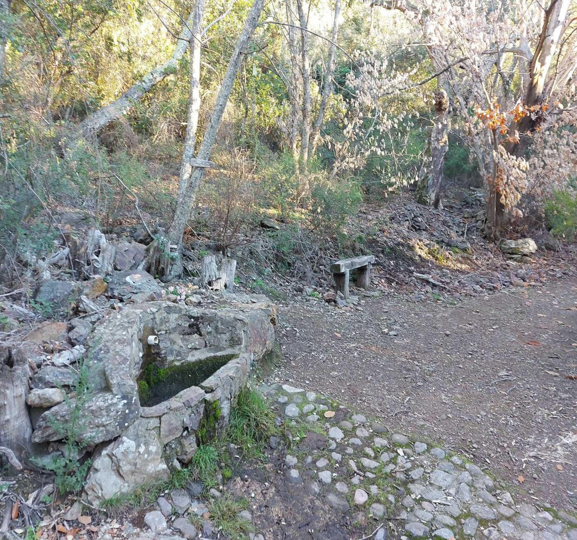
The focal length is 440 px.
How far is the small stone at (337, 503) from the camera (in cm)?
317.0
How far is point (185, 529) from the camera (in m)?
2.725
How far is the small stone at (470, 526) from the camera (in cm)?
301.6
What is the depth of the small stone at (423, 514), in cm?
310.2
